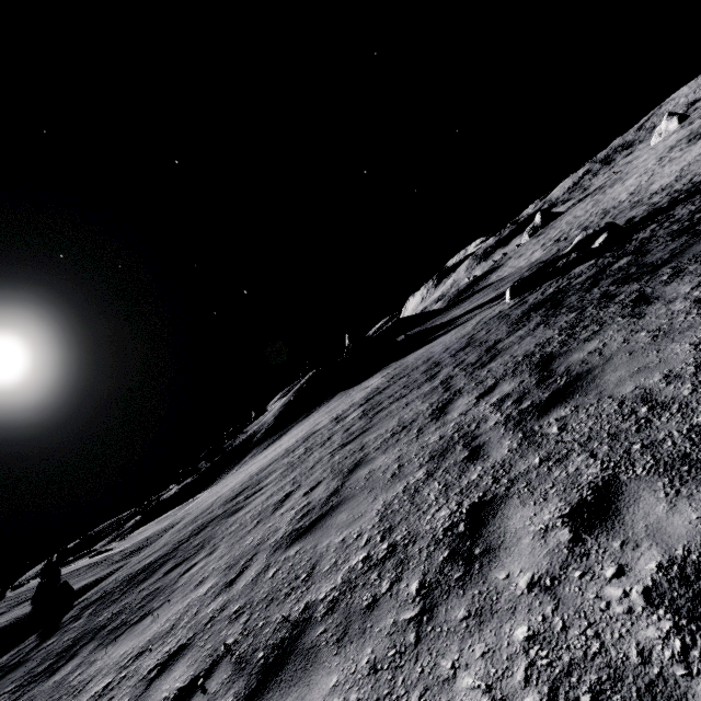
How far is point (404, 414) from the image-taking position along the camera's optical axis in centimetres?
884

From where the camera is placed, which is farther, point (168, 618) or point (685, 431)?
point (168, 618)

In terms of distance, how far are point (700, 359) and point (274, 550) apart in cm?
605

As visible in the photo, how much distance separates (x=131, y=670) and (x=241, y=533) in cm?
308

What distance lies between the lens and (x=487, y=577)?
2.63 metres

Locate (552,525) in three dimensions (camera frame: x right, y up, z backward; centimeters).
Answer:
(158, -136, -273)

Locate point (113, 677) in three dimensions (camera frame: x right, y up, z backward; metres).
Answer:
(-3.24, -4.47, -4.79)

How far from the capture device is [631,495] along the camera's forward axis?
2559mm

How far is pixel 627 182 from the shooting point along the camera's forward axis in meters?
58.9

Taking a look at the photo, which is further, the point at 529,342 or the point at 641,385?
the point at 529,342

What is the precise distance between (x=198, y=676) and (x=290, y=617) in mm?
1117

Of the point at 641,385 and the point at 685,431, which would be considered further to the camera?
the point at 641,385

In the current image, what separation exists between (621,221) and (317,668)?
111ft

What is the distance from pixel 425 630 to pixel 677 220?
1604 cm

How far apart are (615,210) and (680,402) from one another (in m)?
48.2

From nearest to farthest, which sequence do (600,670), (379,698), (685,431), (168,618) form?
1. (600,670)
2. (379,698)
3. (685,431)
4. (168,618)

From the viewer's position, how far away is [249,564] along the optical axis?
5.67m

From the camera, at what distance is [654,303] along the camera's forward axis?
5.87 m

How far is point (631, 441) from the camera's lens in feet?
10.1

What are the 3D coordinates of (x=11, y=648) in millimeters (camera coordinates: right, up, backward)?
(-9030, -7950, -9336)

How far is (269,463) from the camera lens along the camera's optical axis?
49.7 feet

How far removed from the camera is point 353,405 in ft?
52.3

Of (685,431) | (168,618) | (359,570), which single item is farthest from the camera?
(168,618)
